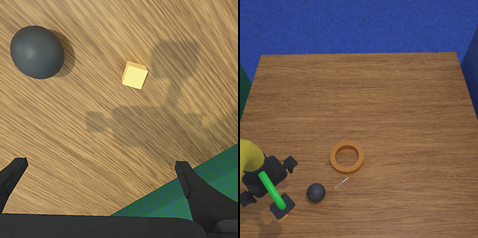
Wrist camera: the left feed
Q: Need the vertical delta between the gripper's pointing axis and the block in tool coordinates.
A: up: 25 millimeters
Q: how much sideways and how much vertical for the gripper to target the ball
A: left: 66 millimeters and up: 55 millimeters
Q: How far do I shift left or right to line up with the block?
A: right: 30 millimeters
